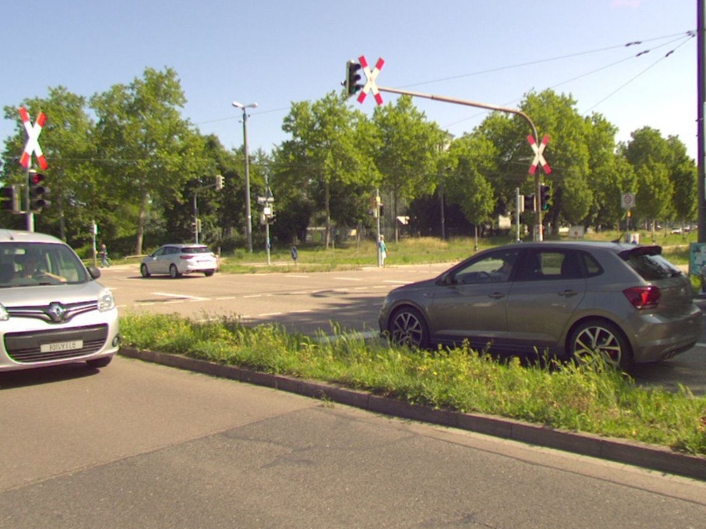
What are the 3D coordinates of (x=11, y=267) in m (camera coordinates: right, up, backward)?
(-5.10, -0.04, -9.78)

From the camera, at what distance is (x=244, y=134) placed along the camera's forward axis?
163ft

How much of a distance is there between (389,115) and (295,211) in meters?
13.0

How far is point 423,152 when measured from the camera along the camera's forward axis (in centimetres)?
5593

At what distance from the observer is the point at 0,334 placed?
7880 millimetres

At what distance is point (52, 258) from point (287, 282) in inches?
496

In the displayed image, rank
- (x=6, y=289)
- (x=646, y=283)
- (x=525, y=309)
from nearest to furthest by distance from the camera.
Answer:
(x=646, y=283), (x=525, y=309), (x=6, y=289)

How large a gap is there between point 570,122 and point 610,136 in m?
8.64

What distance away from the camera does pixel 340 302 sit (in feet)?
49.9

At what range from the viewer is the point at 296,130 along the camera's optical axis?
2025 inches

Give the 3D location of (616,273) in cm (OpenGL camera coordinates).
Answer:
(270, -9, -633)

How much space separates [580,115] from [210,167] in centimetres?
4532

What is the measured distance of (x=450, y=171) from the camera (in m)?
68.4

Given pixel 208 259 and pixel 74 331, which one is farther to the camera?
pixel 208 259

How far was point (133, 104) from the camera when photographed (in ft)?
168

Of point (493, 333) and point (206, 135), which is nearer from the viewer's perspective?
point (493, 333)

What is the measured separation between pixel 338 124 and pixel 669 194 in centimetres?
2581

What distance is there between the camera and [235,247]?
188 ft

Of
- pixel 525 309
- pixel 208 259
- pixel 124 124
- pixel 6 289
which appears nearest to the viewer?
pixel 525 309

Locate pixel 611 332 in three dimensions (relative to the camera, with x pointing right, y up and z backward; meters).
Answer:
(2.72, -0.69, -6.53)

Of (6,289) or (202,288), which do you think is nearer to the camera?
(6,289)

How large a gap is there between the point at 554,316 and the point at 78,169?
4749 cm

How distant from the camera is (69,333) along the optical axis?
8.27m
